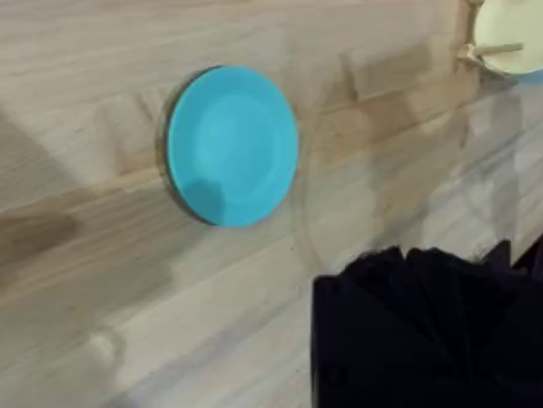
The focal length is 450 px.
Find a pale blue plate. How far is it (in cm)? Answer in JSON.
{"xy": [234, 129], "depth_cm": 32.2}
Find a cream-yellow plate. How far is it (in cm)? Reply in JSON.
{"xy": [541, 23], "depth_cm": 49.6}
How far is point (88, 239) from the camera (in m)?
0.266
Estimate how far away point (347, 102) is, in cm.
41.2
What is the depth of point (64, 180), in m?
0.252
